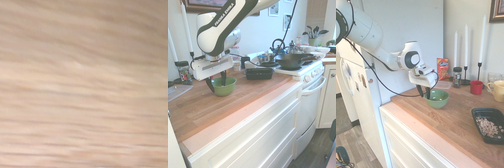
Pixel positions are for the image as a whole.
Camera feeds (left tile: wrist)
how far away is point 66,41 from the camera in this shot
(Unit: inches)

8.0 inches

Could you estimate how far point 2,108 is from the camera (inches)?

7.9 inches

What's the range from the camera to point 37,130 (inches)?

7.8 inches

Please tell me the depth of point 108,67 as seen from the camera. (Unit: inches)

8.0 inches

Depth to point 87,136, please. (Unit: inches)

7.9 inches

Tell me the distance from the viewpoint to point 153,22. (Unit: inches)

8.1 inches

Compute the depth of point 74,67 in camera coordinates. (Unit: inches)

8.0 inches

